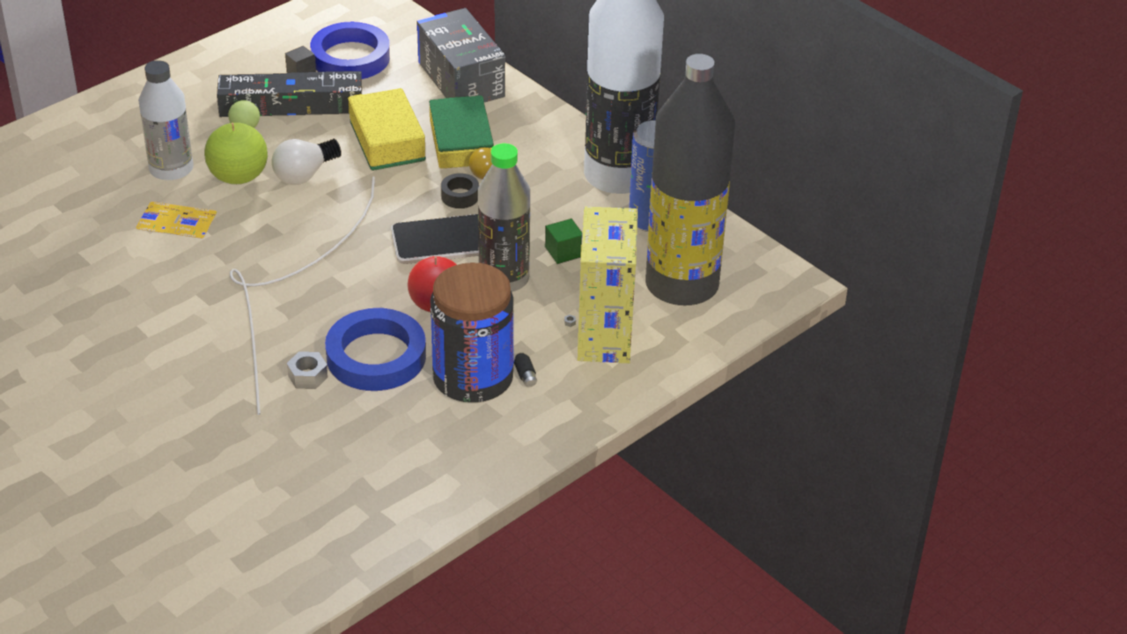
Am I right that the sponge located at column 386, row 129 is closer to the camera than the box located at column 607, row 284, or not?
No
Which sits in front relative to the camera, the point at column 996, row 46 or the point at column 858, row 424? Tell me briefly.
Looks like the point at column 858, row 424.
Is the point at column 589, row 307 less than 1 meter away from where the picture was taken?
No
Does the point at column 385, row 309 appear closer to the camera than the point at column 252, row 3 in this picture?
Yes
What's the straight distance from the box located at column 607, row 284 over to the sponge located at column 386, row 129, in m? Answer in a sentence.
My estimate is 0.5 meters.
